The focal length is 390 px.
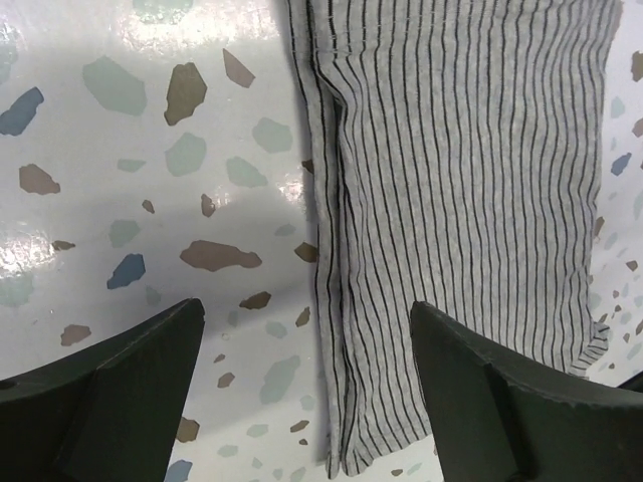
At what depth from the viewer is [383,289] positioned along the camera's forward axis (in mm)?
194

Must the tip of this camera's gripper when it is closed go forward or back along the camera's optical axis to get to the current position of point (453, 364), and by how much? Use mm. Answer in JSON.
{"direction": "back", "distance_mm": 51}

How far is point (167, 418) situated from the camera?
4.33 inches

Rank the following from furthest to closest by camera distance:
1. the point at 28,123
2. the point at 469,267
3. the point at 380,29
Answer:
the point at 469,267
the point at 380,29
the point at 28,123

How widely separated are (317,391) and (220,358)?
0.058 metres

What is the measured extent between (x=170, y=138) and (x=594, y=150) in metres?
0.211

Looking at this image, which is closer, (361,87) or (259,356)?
(361,87)

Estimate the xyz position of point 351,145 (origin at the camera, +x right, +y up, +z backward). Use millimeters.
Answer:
(9, 39, -153)

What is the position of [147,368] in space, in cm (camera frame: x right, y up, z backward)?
(-4.5, -3.1, -9.7)

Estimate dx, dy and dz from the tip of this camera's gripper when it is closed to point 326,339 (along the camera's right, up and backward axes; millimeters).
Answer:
(7, -22, -40)

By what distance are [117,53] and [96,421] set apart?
0.337 feet

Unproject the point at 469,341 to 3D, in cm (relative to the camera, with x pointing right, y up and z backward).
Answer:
(3.6, -2.5, -10.0)

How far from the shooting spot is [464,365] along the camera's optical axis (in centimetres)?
9.1

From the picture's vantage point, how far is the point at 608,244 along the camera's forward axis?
0.885ft

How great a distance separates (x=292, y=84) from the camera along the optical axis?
5.61 inches

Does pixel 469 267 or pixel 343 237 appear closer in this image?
pixel 343 237

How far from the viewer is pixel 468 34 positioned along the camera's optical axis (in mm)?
165

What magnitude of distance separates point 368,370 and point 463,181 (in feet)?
0.353

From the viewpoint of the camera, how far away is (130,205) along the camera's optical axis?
0.435 ft

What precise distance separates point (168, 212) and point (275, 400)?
0.346 feet

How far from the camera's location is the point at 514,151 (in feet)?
0.652

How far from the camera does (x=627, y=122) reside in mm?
233

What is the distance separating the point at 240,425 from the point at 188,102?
144mm

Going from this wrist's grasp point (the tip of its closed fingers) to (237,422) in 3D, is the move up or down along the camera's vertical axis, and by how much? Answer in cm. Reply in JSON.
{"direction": "down", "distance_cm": 6.0}

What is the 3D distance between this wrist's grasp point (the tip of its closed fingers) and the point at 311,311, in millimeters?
34

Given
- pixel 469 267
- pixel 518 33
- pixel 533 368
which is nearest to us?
pixel 533 368
